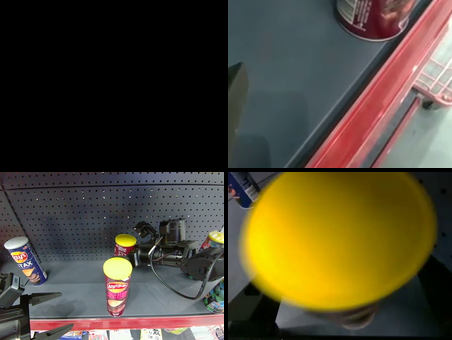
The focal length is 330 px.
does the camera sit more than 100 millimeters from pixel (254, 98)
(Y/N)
Y
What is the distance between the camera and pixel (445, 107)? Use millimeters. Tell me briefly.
1319 millimeters or so.
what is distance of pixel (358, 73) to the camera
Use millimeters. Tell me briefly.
Somewhere near 263 millimeters.
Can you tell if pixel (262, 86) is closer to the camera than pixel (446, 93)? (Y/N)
Y
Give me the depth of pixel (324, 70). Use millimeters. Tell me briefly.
Maybe 260 millimeters.
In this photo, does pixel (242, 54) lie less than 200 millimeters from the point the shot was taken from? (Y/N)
N
